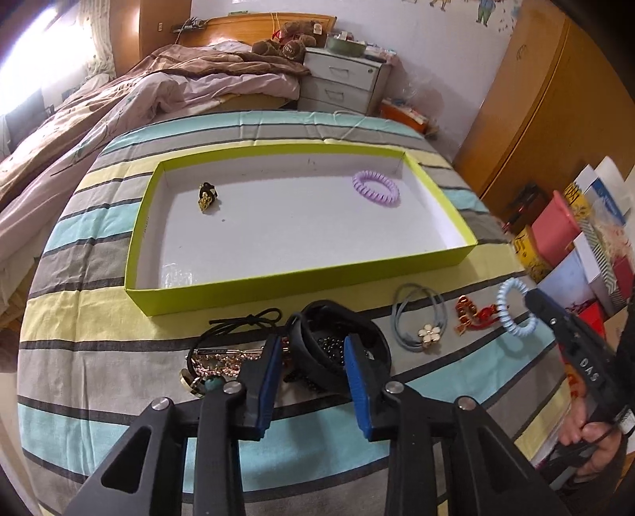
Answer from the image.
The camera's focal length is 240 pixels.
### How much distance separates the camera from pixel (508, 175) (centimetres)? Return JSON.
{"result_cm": 64}

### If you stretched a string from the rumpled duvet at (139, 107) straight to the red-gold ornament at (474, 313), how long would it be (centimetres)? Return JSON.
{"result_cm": 83}

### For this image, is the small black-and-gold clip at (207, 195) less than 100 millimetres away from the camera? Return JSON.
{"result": false}

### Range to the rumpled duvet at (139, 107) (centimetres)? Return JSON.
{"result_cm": 41}

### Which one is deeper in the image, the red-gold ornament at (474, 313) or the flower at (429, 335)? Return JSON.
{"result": "red-gold ornament"}

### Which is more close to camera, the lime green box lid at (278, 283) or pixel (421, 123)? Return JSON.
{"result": "lime green box lid at (278, 283)"}

